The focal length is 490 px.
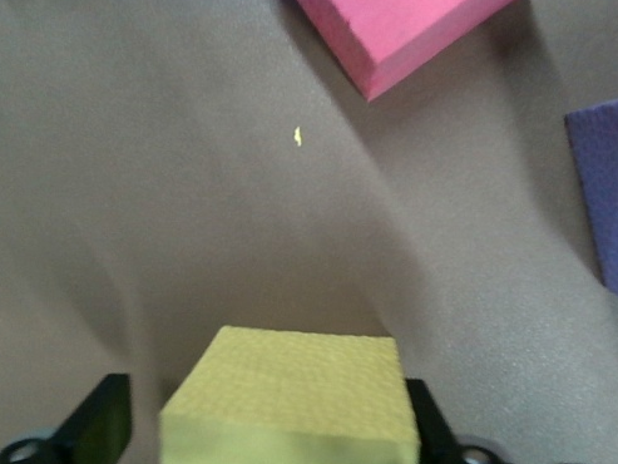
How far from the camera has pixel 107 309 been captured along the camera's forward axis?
0.175m

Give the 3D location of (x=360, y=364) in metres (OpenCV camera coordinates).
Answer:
(0.015, 0.040, 0.147)

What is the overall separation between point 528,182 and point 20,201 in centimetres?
17.5

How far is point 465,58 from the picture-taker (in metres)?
0.153

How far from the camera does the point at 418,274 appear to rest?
16.4cm

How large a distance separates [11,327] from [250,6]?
14.5 centimetres

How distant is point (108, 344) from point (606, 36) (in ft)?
0.641

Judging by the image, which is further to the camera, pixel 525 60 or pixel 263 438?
pixel 525 60

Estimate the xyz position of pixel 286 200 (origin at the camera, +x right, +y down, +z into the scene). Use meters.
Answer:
(-0.008, -0.011, 0.164)

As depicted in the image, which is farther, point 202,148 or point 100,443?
point 202,148

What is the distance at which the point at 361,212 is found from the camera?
162 millimetres

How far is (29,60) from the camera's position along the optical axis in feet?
0.537

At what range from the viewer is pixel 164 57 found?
0.525 feet

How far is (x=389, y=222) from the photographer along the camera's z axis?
162 millimetres

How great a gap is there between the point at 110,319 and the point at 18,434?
0.063m

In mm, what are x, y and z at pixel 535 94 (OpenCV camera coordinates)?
(71, -43, 153)

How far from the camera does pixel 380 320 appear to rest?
16.7cm

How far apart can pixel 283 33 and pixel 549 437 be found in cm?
16.3

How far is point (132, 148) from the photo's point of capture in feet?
0.543

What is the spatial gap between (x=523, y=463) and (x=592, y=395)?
0.033 metres

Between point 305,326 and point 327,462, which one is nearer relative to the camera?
point 327,462
